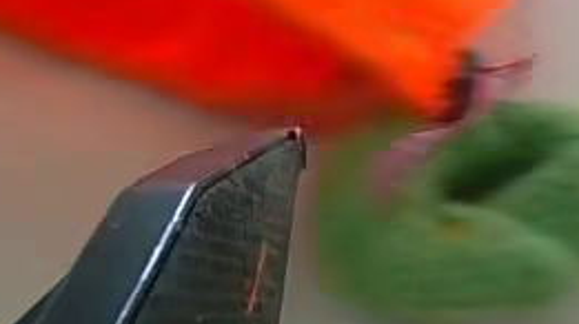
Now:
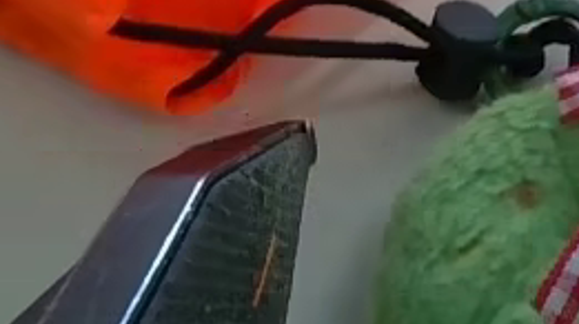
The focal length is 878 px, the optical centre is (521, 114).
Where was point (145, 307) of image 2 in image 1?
on the gripper
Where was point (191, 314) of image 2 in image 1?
on the gripper
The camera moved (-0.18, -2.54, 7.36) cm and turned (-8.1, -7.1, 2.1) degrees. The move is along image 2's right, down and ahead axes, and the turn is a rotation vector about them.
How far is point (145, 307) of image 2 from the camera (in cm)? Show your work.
Same point in image 1: it moves with the camera, so can't triangulate
Depth by eye ≈ 6.3 cm
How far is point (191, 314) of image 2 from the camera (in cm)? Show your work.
Same point in image 1: it moves with the camera, so can't triangulate
Depth by eye ≈ 6.9 cm
